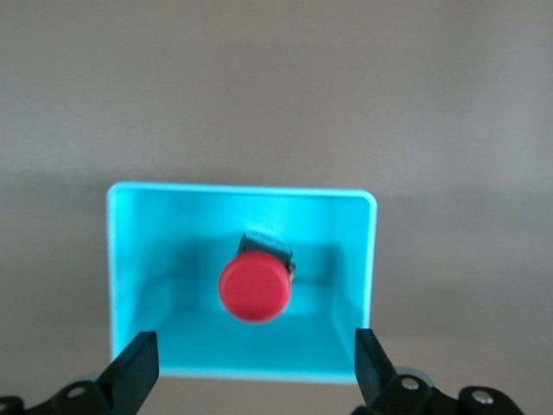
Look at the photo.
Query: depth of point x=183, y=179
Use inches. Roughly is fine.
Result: 10 in
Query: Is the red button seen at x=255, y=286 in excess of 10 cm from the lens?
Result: yes
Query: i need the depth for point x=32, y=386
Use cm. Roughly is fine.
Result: 27 cm
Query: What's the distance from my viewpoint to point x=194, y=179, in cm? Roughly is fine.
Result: 25 cm
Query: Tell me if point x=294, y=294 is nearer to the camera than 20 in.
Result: yes
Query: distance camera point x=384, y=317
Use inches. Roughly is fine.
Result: 10 in
